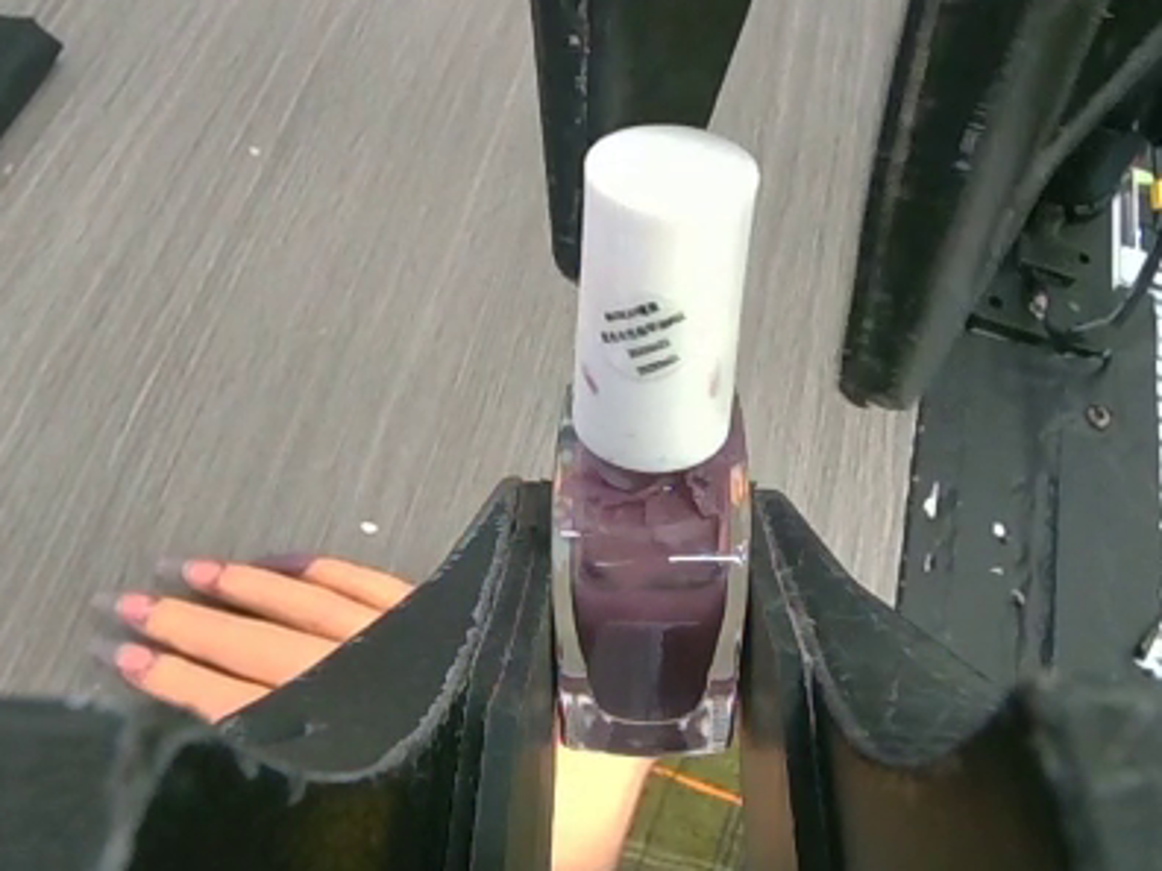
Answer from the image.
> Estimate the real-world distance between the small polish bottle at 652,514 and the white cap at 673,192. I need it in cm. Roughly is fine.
Around 3 cm, point to point.
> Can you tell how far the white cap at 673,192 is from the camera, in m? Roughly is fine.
About 0.10 m.
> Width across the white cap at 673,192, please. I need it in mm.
Approximately 15 mm.
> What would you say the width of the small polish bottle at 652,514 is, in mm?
Somewhere near 19 mm.
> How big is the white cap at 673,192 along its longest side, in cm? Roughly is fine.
close to 3 cm
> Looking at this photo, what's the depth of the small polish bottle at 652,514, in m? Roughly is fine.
About 0.11 m from the camera.
